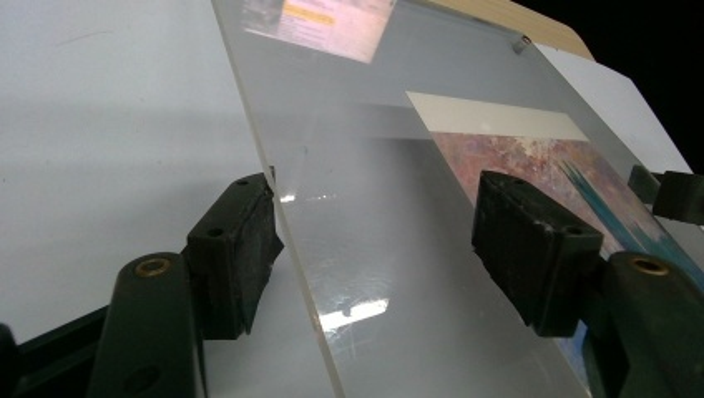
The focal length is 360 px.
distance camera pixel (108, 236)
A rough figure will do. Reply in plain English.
Around 95mm.
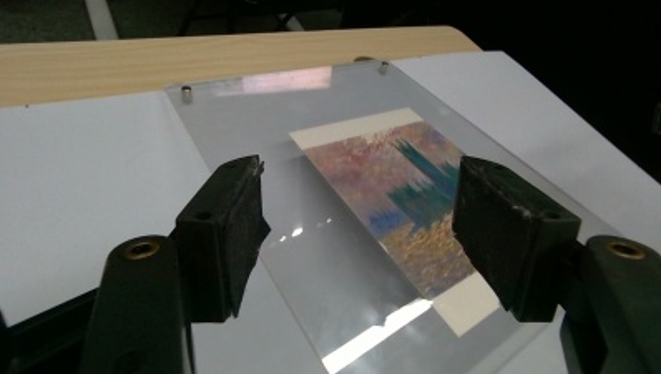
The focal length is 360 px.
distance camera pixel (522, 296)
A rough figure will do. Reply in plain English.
Around 76mm.
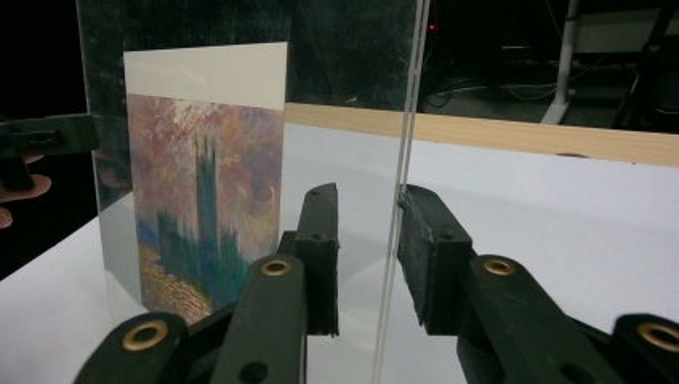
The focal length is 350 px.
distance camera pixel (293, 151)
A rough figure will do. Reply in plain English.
Around 118mm.
